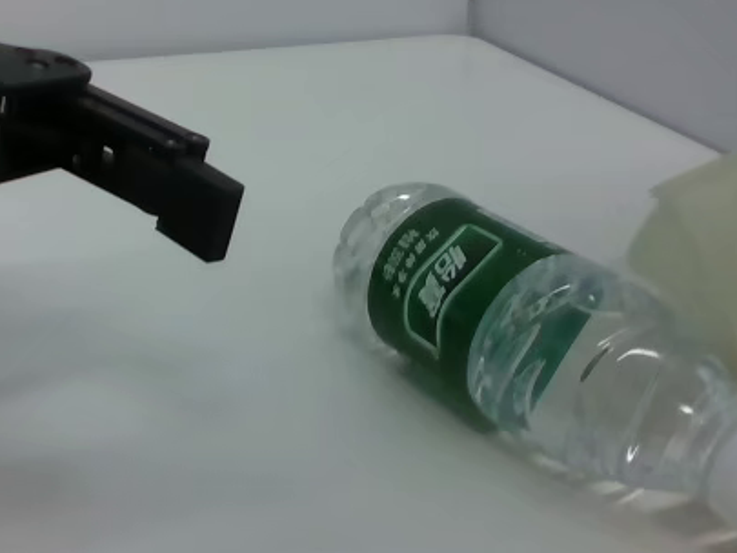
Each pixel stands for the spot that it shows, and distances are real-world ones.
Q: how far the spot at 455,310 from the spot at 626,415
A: 62 mm.
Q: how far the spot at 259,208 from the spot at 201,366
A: 151 mm.
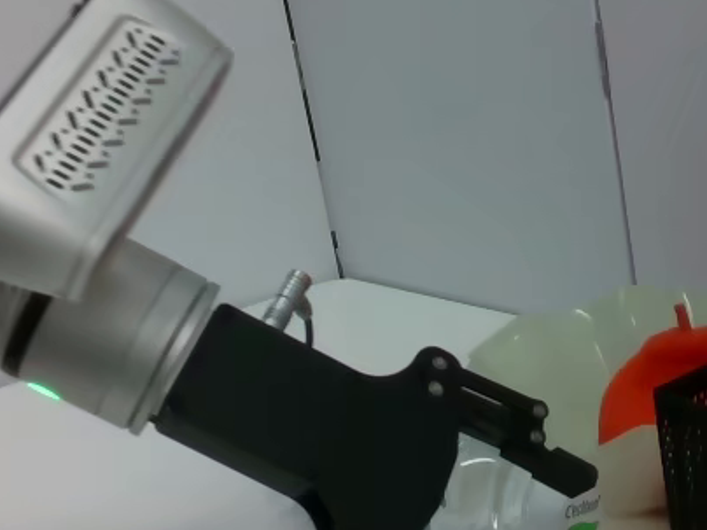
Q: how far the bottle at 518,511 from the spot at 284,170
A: 594 mm.
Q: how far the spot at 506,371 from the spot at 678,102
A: 185 mm.
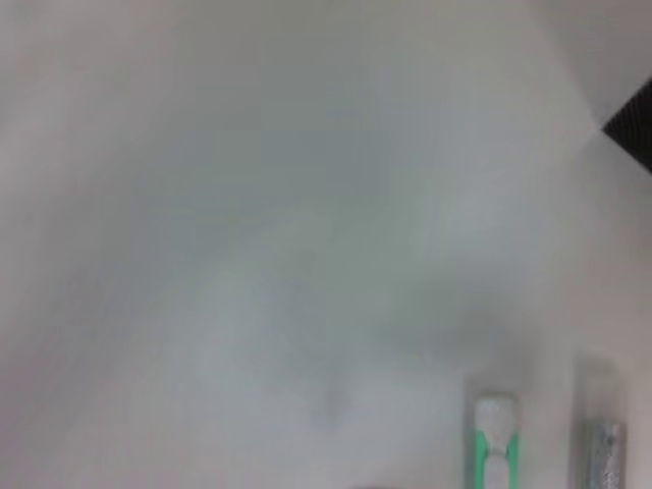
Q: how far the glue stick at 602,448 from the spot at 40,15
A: 308 mm.
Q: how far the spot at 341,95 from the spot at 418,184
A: 52 mm.
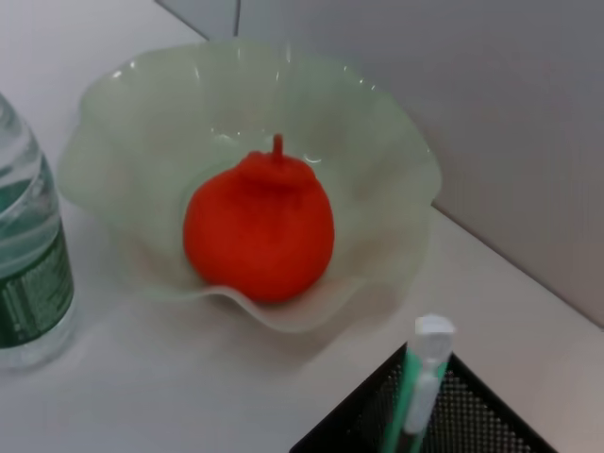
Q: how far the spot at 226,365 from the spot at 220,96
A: 188 mm.
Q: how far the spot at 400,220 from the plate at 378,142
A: 60 mm.
